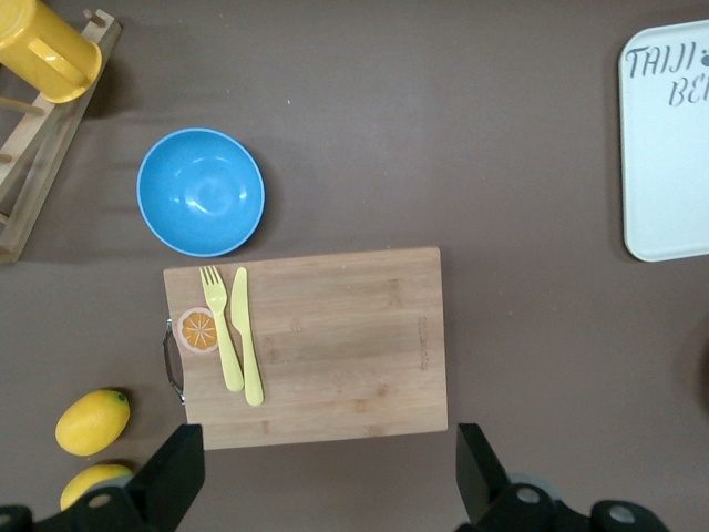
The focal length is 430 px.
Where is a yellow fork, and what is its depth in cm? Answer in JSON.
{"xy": [219, 328], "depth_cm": 51.4}
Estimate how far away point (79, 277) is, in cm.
51.9
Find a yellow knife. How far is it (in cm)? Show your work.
Pixel: (246, 349)
Edge pixels: (236, 272), (254, 406)
Size in pixels = √((254 − 236)² + (406 − 272)²) = 135 px
Real size ≈ 16.9 cm
Distance from the camera = focal length × real size / size in pixels = 430 × 16.9 / 135 = 53.8 cm
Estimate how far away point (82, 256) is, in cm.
51.5
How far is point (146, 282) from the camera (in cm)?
52.2
